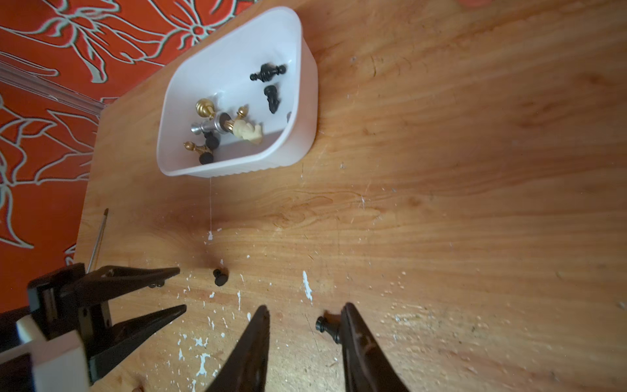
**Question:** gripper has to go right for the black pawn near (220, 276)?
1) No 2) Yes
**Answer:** 1

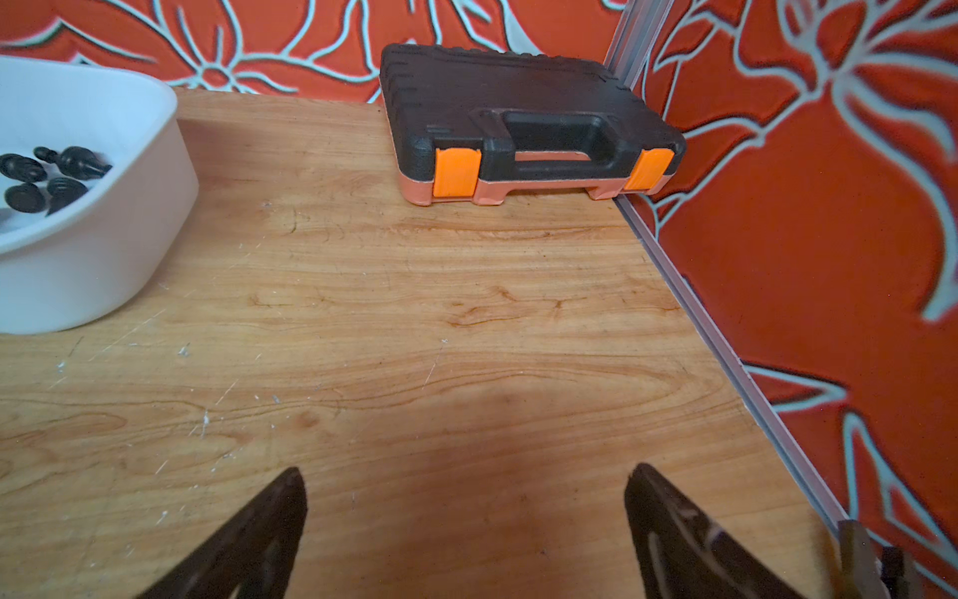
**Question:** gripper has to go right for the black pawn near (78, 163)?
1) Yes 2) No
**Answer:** 2

